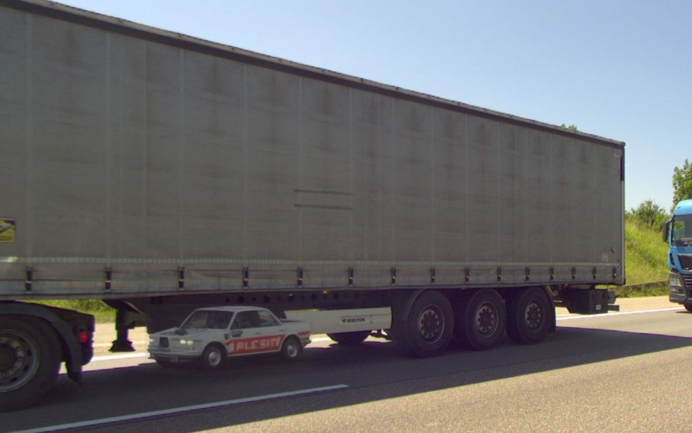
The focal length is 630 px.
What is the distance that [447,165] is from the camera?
32.7 ft

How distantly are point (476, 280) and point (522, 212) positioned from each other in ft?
5.39

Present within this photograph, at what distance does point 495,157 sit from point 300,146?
384 centimetres

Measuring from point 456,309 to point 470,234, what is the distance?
1255 millimetres

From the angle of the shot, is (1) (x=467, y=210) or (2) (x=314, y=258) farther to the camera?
(1) (x=467, y=210)

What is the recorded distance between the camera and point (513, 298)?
11174mm

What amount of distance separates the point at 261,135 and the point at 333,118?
1140 mm

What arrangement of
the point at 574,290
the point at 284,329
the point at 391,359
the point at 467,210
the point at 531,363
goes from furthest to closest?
the point at 574,290
the point at 467,210
the point at 391,359
the point at 531,363
the point at 284,329

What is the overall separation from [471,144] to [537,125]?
1.85 meters

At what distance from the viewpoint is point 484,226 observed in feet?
34.1

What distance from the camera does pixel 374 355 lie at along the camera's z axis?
9825 millimetres

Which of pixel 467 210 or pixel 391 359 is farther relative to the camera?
pixel 467 210

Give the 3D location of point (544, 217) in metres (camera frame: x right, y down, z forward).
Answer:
(3.62, 0.01, 11.34)

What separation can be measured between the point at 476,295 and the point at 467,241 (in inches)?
36.7

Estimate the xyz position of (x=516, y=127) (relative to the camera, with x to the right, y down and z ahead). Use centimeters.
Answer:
(299, -150, 1102)

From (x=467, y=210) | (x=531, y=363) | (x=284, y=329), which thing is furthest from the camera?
(x=467, y=210)

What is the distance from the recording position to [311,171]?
27.9 ft

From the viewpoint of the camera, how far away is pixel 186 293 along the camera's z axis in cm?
779

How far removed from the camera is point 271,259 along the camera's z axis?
806 cm

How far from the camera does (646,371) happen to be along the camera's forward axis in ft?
26.6

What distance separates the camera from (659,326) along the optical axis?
45.8ft

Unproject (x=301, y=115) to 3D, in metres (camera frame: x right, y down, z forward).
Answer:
(-0.56, -1.26, 8.44)

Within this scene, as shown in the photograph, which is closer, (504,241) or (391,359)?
(391,359)
